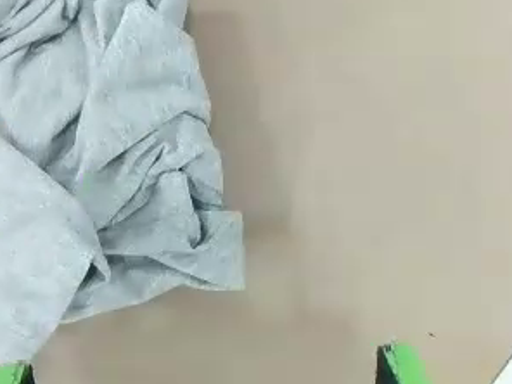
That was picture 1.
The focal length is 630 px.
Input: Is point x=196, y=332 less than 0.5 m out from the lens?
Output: yes
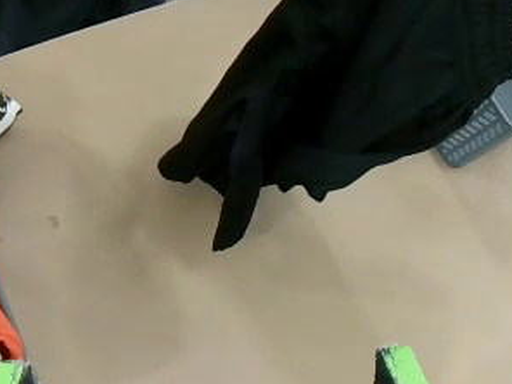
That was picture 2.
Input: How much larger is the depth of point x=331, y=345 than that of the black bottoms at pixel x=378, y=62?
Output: 0.282 m
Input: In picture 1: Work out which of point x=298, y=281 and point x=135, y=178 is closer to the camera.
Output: point x=135, y=178
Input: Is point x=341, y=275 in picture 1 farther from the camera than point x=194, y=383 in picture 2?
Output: no
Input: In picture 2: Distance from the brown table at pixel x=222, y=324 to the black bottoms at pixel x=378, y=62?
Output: 0.333 m
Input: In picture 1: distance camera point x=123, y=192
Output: 0.278 m
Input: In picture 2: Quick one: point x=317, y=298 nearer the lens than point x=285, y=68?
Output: no
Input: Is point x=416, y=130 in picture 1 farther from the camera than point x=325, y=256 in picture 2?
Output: no
